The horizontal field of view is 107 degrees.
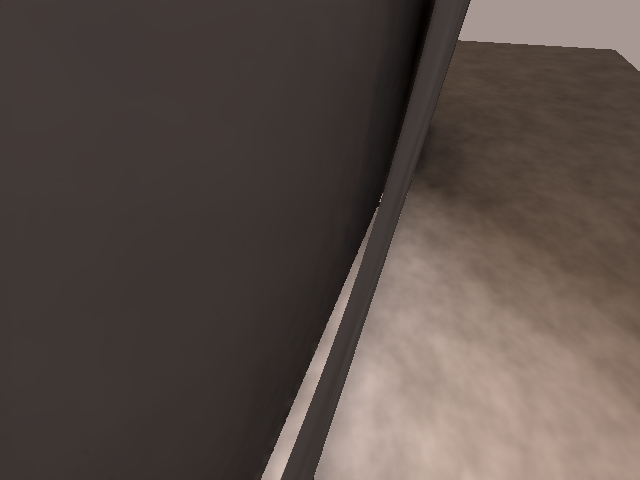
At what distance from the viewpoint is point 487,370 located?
489 mm

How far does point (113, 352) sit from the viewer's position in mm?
88

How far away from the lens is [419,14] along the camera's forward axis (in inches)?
17.81

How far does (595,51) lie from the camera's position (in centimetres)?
180.3

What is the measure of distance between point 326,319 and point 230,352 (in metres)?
0.382

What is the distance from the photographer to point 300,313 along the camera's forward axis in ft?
1.026

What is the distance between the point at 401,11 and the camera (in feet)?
1.057

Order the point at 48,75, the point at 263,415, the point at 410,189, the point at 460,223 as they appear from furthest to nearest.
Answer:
the point at 410,189, the point at 460,223, the point at 263,415, the point at 48,75

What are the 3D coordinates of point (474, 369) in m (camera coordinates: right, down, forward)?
(0.320, 0.268, 0.491)

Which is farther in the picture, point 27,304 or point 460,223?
point 460,223

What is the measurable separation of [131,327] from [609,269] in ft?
3.271

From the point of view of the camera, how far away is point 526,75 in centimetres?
153.3

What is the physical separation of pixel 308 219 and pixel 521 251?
731 millimetres

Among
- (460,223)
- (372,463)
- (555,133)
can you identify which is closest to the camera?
(372,463)

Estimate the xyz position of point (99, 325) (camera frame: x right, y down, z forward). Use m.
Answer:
(-0.075, 0.029, 0.080)

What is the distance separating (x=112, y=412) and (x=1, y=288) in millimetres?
70

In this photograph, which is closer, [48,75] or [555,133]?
[48,75]

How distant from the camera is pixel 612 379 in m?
0.473

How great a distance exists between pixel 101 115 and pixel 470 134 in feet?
4.416

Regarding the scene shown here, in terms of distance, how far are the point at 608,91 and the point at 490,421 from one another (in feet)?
6.486

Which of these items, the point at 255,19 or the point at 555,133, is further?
the point at 555,133

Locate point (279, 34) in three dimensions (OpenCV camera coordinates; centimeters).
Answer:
(-2.0, -10.2, 11.8)

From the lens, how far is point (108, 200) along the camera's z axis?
0.072 metres
